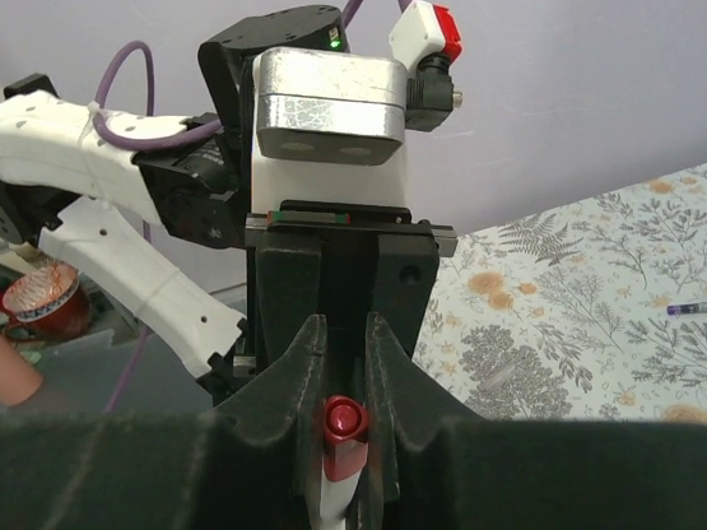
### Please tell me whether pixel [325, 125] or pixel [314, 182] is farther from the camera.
pixel [314, 182]

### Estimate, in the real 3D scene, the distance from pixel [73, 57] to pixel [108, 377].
roughly 44.8 centimeters

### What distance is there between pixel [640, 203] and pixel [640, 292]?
roughly 17.4 centimeters

